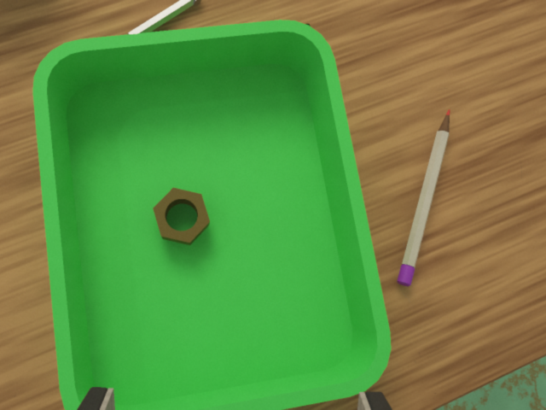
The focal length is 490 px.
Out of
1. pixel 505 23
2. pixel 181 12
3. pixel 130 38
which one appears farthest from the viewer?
pixel 505 23

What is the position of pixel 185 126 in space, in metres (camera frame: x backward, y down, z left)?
(-0.334, -0.054, 0.061)

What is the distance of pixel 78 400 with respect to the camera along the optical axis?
0.25m

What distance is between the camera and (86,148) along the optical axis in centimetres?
32.1

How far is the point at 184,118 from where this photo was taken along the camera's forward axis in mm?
335

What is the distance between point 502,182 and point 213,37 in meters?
0.23

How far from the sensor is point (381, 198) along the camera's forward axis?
1.149ft

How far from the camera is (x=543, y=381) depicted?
1.15 meters

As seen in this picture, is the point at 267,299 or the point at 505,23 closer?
the point at 267,299

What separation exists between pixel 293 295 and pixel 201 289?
0.06 m

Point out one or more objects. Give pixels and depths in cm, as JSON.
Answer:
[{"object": "pencil", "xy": [424, 204], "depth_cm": 34.5}, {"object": "nut", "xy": [181, 199], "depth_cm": 31.0}, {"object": "tray", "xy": [264, 243], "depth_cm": 32.8}, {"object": "hex key", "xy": [165, 16], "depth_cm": 34.2}]

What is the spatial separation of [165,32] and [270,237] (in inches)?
5.78

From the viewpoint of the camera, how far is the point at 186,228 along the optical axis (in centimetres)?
32.2

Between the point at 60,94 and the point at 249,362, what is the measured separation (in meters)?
0.21

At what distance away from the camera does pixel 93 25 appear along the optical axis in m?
0.34

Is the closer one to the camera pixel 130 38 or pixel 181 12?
pixel 130 38

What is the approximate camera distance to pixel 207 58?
0.33m

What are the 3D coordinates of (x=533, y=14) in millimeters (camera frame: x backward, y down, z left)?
(-398, -149, -203)
